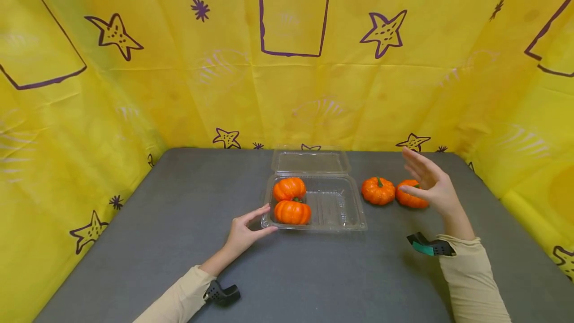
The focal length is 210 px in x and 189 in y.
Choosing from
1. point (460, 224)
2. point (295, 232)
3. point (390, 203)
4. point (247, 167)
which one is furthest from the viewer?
point (247, 167)

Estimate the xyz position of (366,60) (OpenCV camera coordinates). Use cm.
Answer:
(18.8, -27.9, 51.9)

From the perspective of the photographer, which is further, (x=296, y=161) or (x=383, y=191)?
(x=296, y=161)

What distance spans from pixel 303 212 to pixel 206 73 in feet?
1.531

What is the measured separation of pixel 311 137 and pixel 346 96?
17.9 centimetres

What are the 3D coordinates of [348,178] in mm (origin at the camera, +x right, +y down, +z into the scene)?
(155, 52, 557)

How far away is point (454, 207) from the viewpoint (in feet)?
1.120

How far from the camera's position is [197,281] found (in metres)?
0.363

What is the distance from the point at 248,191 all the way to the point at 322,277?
0.989ft

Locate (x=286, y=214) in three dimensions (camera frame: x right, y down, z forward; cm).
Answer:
(-0.9, 12.9, 45.3)

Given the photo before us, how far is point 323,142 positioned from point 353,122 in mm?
119

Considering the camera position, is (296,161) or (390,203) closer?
(390,203)

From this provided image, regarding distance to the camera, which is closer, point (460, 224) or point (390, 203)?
point (460, 224)

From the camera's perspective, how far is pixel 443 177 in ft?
1.152

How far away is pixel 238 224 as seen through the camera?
431 mm

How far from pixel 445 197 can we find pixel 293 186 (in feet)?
0.978

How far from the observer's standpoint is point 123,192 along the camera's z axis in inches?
22.83

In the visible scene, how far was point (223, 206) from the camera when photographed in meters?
0.552

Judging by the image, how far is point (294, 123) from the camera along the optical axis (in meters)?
0.661

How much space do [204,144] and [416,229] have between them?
0.696 metres

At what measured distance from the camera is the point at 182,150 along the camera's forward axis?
2.459 feet

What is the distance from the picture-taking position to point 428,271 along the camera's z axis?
422 millimetres

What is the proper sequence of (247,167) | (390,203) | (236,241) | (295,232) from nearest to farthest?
(236,241)
(295,232)
(390,203)
(247,167)
